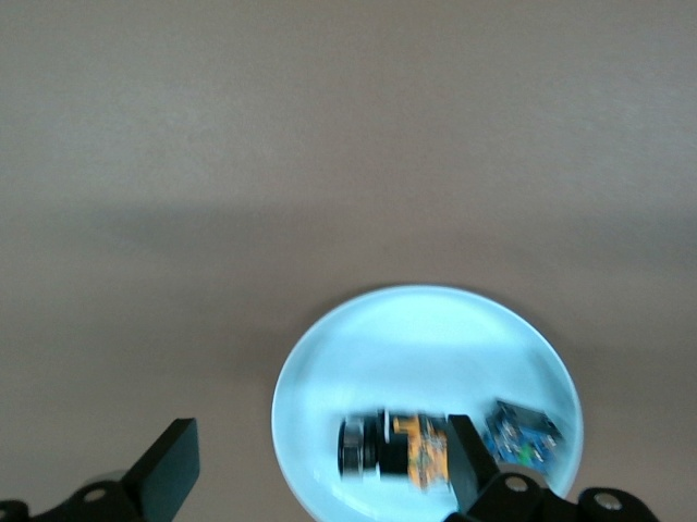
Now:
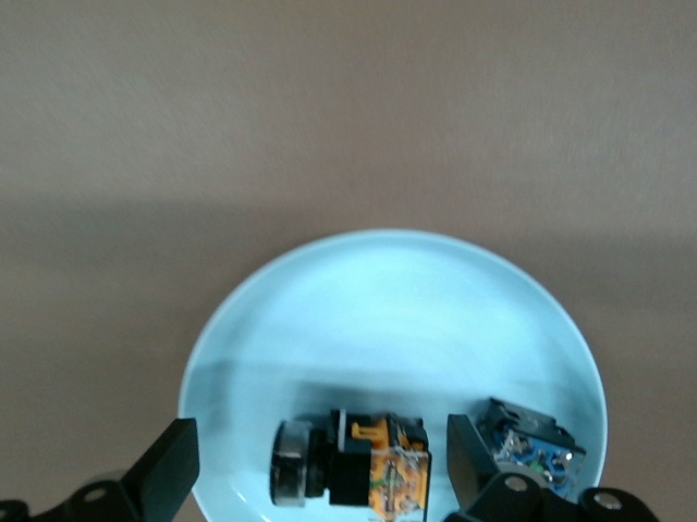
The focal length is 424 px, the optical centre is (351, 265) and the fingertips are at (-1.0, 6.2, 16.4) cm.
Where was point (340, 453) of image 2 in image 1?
[386, 444]
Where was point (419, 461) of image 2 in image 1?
[442, 445]
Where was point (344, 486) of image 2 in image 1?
[390, 463]
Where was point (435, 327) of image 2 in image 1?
[451, 348]
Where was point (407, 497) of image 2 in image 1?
[435, 470]
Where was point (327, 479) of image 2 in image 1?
[377, 457]
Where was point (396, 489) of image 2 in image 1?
[427, 464]
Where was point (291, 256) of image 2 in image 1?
[346, 305]
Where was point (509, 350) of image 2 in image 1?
[506, 364]
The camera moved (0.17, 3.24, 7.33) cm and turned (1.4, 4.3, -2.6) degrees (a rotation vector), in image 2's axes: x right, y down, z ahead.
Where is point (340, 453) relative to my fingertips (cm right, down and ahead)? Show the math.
Same point in image 1: (386, 444)
Lens distortion: small
Without the rotation = (386, 444) rotated by (-1.4, -4.3, 2.6) degrees = (346, 457)
Parallax in x = 346 - 340 = 6 px, too small to triangulate
Depth ~ 17.1 cm
Right of the camera = (x - centre x) * depth / focal length = (340 - 351) * 17.1 / 424 = -0.4 cm
Down from the camera = (y - centre y) * depth / focal length = (453 - 265) * 17.1 / 424 = 7.6 cm
From the fingertips = (right, down, depth) - fingertips = (-0.4, 7.6, 17.1) - (-1.0, 6.2, 16.4) = (0.6, 1.4, 0.7) cm
Between the fingers? maybe
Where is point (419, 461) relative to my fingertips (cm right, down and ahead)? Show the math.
Same point in image 1: (442, 445)
Lens distortion: small
Without the rotation = (442, 445) rotated by (-1.4, -4.3, 2.6) degrees = (402, 458)
Parallax in x = 402 - 419 = -17 px
Pixels from centre = 402 - 351 = 51 px
Depth = (focal length * move right - pixels from centre * move ahead) / parallax = (424 * 0.17 - 51 * 7.33) / (-17) = (72.08 - 373.83) / (-17) = -301.75 / (-17) = 17.8 cm
Right of the camera = (x - centre x) * depth / focal length = (419 - 351) * 17.8 / 424 = 2.9 cm
Down from the camera = (y - centre y) * depth / focal length = (461 - 265) * 17.8 / 424 = 8.2 cm
From the fingertips = (right, down, depth) - fingertips = (2.9, 8.2, 17.8) - (-1.0, 6.2, 16.4) = (3.9, 2.0, 1.4) cm
Between the fingers? no
